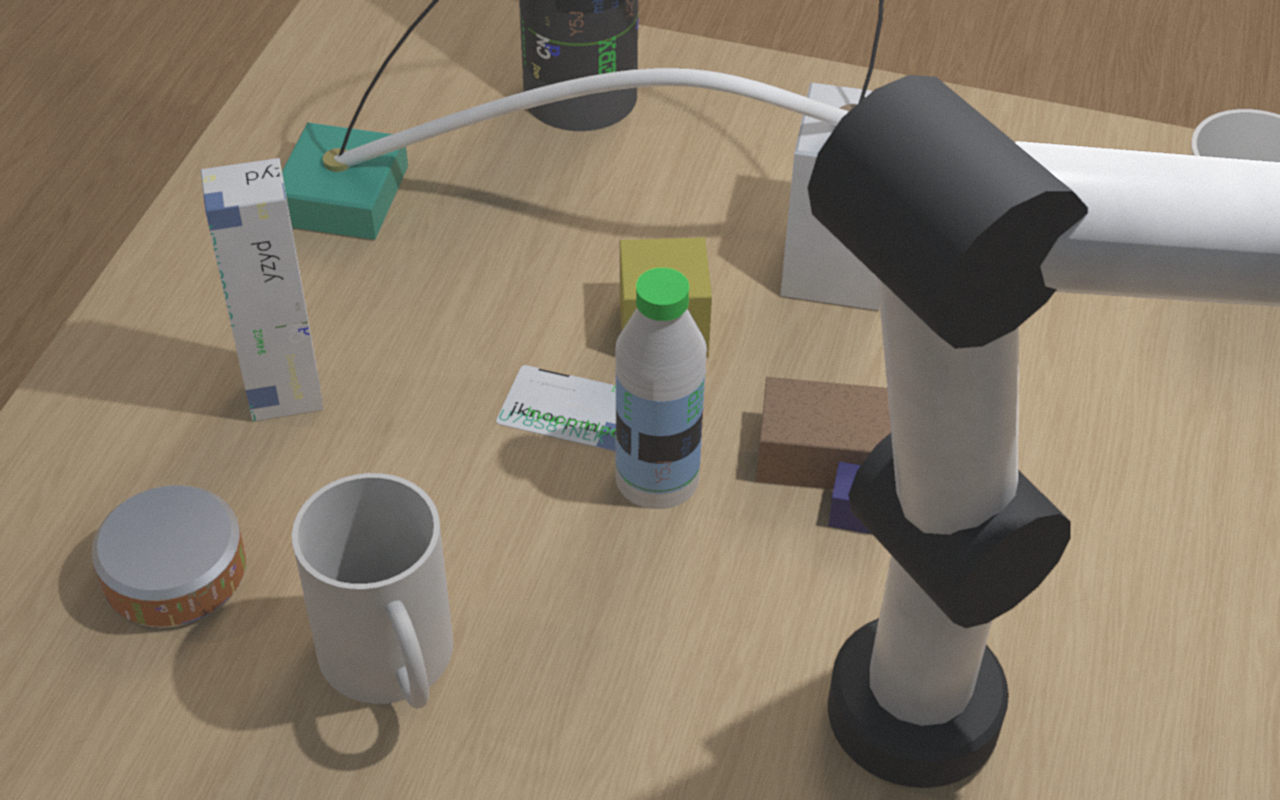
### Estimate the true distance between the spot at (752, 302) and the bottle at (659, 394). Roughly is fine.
The bottle at (659, 394) lies at a distance from the spot at (752, 302) of about 221 mm.

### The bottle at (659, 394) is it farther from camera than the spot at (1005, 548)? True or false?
True

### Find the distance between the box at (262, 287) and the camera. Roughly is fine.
The image puts the box at (262, 287) at a depth of 1070 mm.

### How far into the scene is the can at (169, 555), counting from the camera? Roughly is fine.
The can at (169, 555) appears at a camera distance of 1035 mm.

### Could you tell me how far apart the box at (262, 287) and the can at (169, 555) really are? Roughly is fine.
The 3D distance between the box at (262, 287) and the can at (169, 555) comes to 168 mm.

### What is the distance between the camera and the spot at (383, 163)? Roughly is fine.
Looking through the camera, the spot at (383, 163) is about 1275 mm away.

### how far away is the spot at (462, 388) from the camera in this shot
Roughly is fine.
The spot at (462, 388) sits 1173 mm from the camera.

